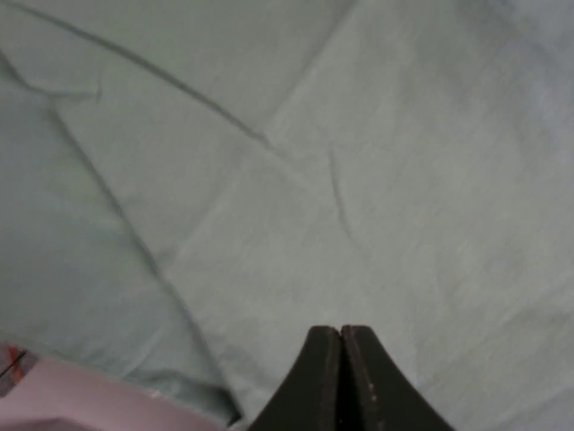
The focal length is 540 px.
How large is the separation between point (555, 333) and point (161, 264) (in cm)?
17.8

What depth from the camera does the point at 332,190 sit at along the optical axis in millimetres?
238

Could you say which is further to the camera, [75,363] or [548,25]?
[75,363]

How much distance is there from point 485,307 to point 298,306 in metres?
0.08

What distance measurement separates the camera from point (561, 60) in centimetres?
21.1

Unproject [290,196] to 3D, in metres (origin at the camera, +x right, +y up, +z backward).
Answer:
(0.002, 0.009, -0.243)

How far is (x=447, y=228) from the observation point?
8.97 inches

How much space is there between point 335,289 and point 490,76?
0.11 metres

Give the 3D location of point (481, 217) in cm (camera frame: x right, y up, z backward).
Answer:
(8.2, -0.1, -22.4)

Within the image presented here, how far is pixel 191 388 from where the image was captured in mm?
262

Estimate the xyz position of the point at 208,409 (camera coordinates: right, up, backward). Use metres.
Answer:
(-0.037, -0.092, -0.261)

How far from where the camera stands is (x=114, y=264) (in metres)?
0.27

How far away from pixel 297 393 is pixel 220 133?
0.582 ft

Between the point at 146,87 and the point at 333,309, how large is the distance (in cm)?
13.2

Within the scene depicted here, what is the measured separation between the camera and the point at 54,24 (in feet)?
0.86

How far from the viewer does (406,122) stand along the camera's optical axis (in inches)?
8.96

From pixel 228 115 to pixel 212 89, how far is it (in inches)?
0.52

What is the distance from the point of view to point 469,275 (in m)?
0.23

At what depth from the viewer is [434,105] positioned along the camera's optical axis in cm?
22.4
